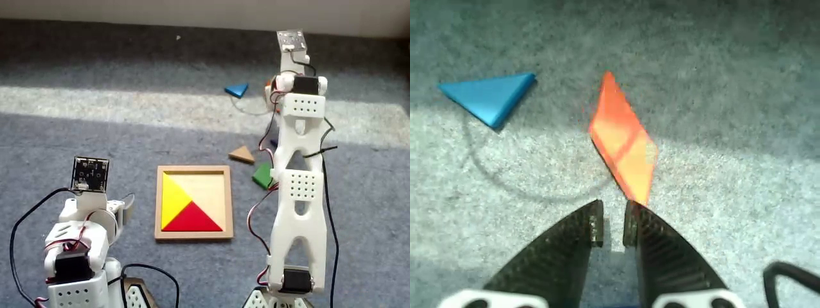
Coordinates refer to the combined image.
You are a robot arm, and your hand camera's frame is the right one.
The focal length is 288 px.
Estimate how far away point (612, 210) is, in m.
0.157
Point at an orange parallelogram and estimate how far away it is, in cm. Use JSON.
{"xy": [625, 141], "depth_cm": 15.5}
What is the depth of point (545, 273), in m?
0.084
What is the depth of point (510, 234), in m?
0.153
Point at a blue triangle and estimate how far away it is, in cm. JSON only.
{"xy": [490, 96], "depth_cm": 14.5}
